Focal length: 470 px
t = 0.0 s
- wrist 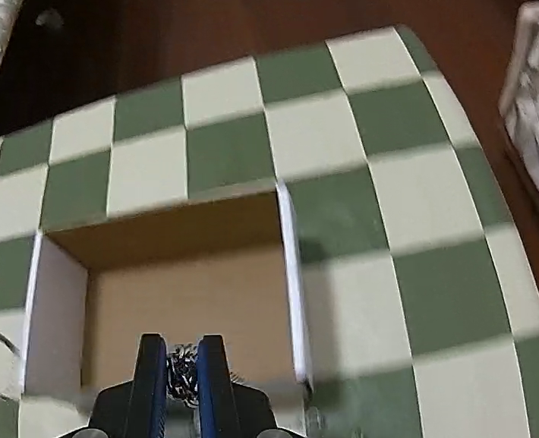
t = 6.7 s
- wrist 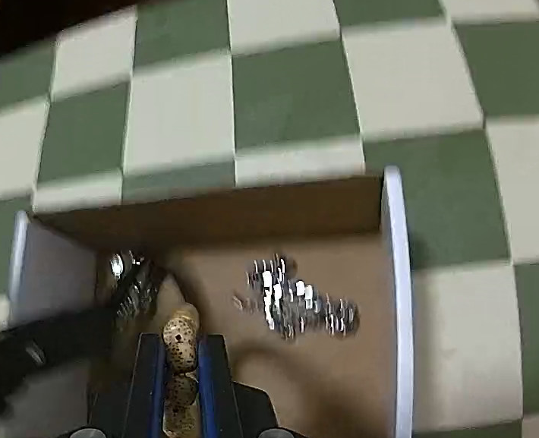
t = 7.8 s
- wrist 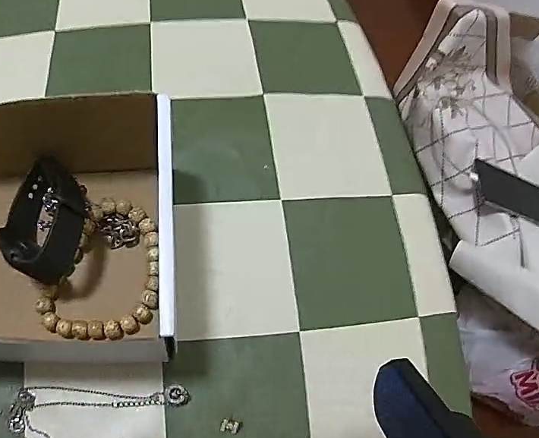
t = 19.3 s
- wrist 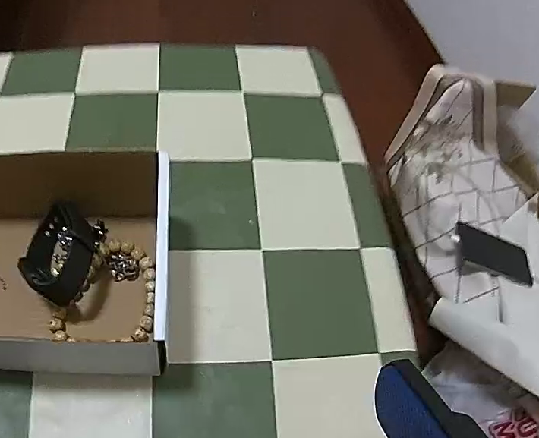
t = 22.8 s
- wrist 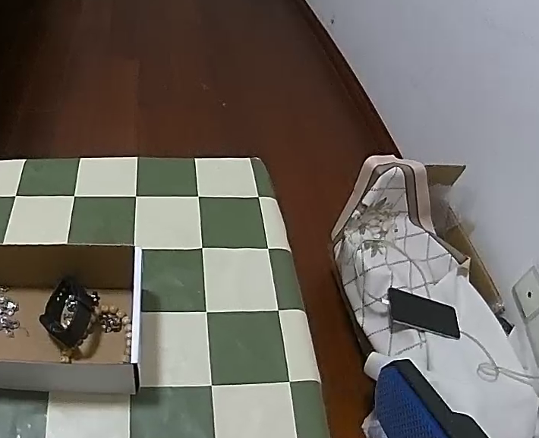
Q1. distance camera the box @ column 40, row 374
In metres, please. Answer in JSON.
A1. {"value_m": 0.335}

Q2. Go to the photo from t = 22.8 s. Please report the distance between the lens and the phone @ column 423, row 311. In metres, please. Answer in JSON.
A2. {"value_m": 0.810}

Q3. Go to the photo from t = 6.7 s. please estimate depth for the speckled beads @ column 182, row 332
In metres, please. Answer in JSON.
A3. {"value_m": 0.131}

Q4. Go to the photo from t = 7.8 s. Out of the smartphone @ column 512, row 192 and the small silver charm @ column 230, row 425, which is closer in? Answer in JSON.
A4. {"value": "small silver charm"}

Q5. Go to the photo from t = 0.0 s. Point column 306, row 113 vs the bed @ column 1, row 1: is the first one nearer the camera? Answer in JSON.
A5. {"value": true}

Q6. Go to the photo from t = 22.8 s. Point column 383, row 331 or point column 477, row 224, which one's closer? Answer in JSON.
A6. {"value": "point column 383, row 331"}

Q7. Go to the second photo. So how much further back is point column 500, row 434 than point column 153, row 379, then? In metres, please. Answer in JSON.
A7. {"value_m": 0.102}

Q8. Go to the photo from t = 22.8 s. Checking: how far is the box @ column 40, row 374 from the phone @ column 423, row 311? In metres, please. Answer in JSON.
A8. {"value_m": 0.669}

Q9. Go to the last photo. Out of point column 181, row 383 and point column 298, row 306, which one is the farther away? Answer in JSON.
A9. {"value": "point column 298, row 306"}

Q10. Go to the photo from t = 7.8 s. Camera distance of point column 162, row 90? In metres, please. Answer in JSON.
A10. {"value_m": 0.303}

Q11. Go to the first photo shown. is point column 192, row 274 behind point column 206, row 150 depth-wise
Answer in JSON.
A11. {"value": false}

